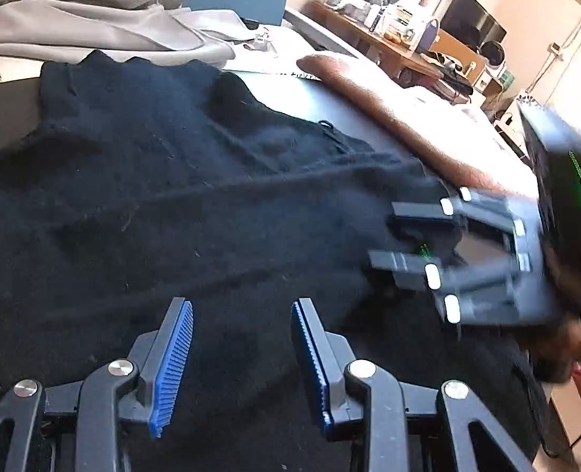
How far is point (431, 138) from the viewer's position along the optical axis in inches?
16.55

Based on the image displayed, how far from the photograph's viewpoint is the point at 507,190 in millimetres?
410

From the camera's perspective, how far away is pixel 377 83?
44.9 cm

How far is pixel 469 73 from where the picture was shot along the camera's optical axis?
1.819m

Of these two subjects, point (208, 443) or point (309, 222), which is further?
point (309, 222)

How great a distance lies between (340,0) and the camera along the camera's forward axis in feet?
3.764

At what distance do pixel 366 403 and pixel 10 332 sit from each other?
0.433 feet

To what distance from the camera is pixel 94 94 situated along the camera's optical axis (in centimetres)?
20.7

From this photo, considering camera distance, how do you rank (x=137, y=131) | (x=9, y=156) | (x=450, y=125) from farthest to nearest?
(x=450, y=125) > (x=137, y=131) > (x=9, y=156)

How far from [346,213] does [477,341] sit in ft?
0.459

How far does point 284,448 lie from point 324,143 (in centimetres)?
25.6

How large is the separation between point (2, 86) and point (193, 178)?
230 millimetres

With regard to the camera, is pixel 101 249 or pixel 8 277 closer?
pixel 8 277

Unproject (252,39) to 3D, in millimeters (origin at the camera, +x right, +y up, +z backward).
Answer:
(-77, 461, -665)

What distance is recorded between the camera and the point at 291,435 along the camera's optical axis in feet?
0.405

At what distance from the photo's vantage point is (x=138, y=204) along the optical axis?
0.522 feet

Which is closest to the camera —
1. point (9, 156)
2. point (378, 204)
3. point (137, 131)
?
point (9, 156)

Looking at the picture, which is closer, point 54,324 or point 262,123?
point 54,324

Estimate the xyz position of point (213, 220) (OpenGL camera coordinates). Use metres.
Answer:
(-0.043, 0.009, -0.178)

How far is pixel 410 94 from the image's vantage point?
1.610 ft

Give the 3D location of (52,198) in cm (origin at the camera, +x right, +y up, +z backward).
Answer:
(-12.6, 1.9, -13.9)

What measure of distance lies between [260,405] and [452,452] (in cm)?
9.4

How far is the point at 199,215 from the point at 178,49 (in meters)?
0.498
